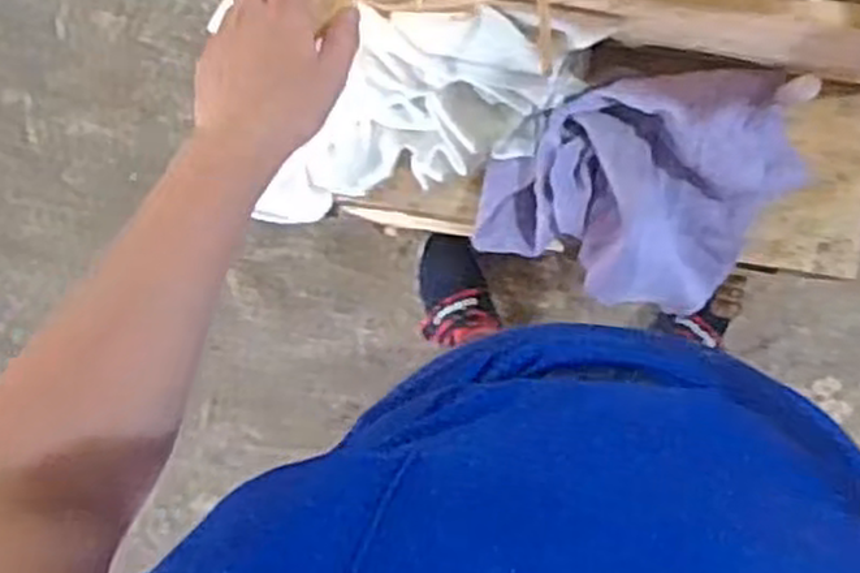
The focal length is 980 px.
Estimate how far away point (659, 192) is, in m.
0.74
